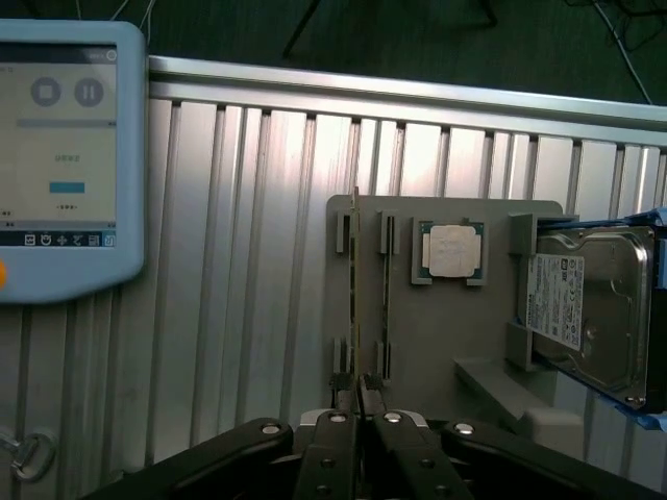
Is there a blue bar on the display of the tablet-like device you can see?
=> Yes, there is.
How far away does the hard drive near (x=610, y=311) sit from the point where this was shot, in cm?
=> 23.8cm
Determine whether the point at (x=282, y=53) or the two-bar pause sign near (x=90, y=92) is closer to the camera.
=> The two-bar pause sign near (x=90, y=92)
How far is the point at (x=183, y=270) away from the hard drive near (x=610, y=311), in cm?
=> 32.1cm
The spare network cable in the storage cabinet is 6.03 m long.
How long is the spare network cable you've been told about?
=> 6.03 m
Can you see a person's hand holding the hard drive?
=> No, there's no hand in your view.
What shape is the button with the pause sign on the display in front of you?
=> It's round.
